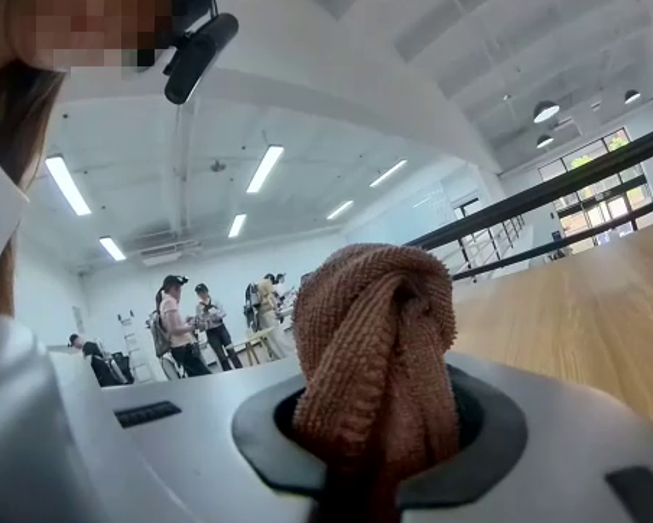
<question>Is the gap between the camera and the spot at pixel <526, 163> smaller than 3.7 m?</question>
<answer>No</answer>
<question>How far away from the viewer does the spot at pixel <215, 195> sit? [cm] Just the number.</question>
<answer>522.2</answer>
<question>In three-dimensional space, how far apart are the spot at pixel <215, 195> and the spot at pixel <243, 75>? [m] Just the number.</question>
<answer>4.816</answer>
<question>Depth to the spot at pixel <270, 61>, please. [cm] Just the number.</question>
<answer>109.1</answer>
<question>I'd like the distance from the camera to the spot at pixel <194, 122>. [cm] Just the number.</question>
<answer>271.1</answer>
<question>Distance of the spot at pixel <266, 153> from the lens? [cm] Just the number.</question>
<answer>303.2</answer>
